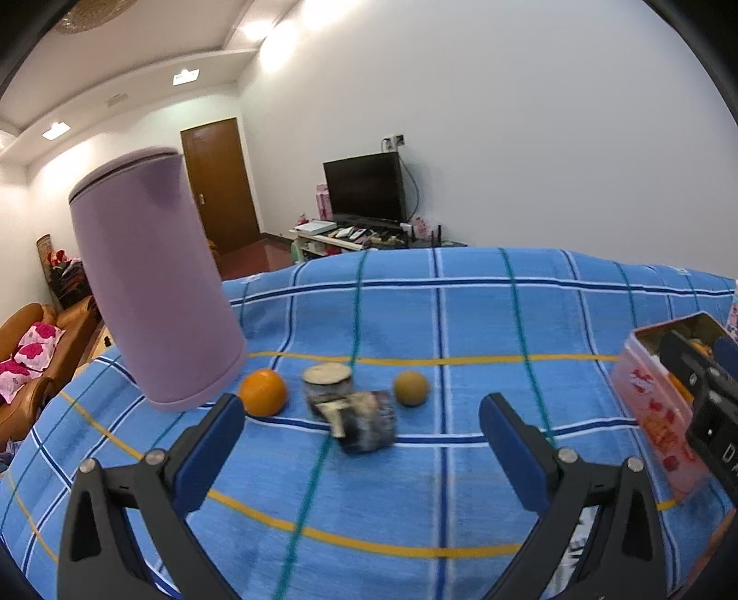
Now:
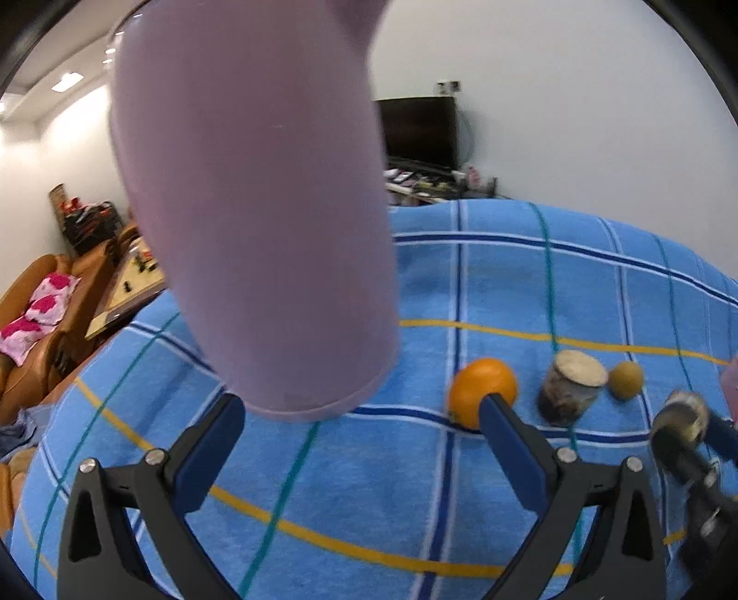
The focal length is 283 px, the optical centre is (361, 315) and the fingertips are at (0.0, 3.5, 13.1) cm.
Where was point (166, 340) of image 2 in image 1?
[116, 367]
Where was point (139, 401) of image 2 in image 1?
[94, 401]
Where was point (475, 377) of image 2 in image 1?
[251, 380]
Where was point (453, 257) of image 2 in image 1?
[287, 306]
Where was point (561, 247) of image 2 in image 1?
[372, 284]
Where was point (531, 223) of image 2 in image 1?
[350, 269]
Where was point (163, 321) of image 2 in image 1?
[116, 355]
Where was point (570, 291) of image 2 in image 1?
[374, 318]
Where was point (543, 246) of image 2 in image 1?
[355, 287]
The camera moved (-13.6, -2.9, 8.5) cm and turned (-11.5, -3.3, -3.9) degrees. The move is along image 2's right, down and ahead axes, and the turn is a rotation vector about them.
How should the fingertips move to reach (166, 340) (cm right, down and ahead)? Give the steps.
Same point in image 1: (116, 367)
Lens distortion: too large to triangulate
Depth: about 18.7 cm
Right of the camera: about -15.6 cm
Down from the camera: about 2.0 cm
Offset = (right, down, depth) - fingertips = (-15.6, 2.0, 18.7) - (0.0, 3.5, 13.1) = (-15.6, -1.5, 5.6) cm
Between the fingers? no
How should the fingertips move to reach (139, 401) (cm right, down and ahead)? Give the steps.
Same point in image 1: (94, 401)
Lens distortion: too large to triangulate
Depth: about 14.9 cm
Right of the camera: about -15.9 cm
Down from the camera: about 6.1 cm
Offset = (right, down, depth) - fingertips = (-15.9, 6.1, 14.9) - (0.0, 3.5, 13.1) = (-15.9, 2.6, 1.8) cm
Between the fingers? no
